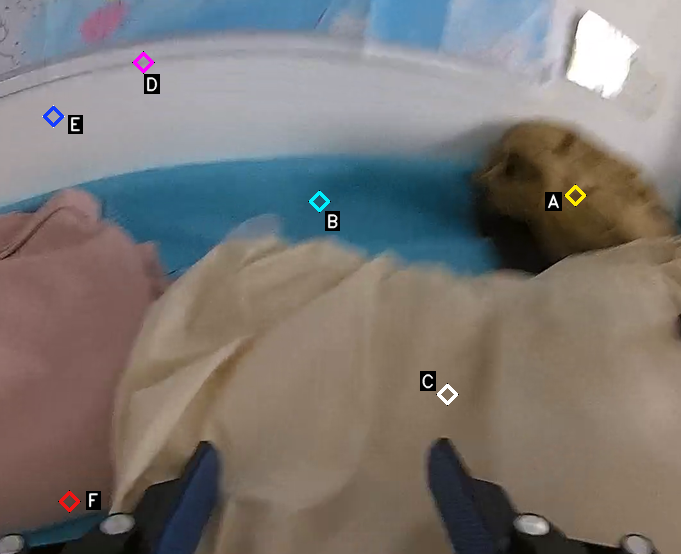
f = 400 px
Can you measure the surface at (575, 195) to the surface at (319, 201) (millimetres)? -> 226 millimetres
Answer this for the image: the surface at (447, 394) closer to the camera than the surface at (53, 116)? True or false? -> True
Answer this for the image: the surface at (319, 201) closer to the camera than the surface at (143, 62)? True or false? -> False
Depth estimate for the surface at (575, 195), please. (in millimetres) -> 299 millimetres
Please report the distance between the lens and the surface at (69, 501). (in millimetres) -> 108 millimetres
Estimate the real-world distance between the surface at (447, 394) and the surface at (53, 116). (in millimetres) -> 322 millimetres
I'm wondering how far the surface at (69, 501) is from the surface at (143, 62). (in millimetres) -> 283 millimetres
